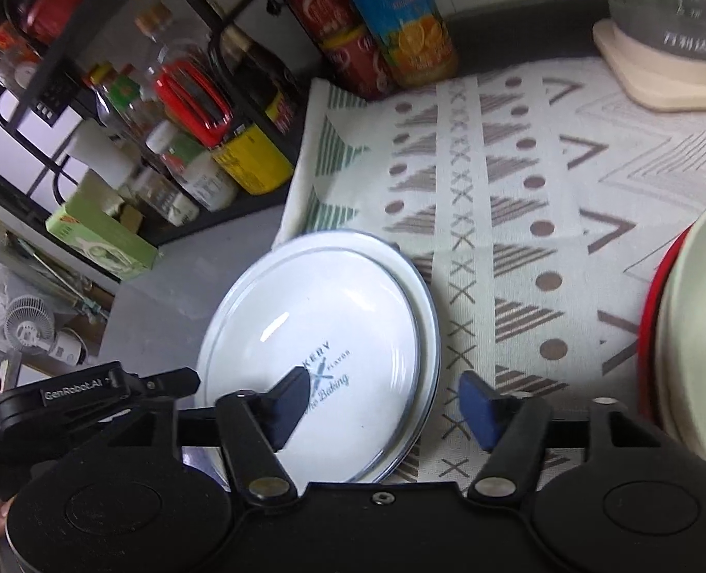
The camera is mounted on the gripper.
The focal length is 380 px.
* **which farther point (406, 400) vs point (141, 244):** point (141, 244)
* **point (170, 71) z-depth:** 27.7 centimeters
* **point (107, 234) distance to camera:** 44.5 centimeters
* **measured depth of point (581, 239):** 22.8 centimeters
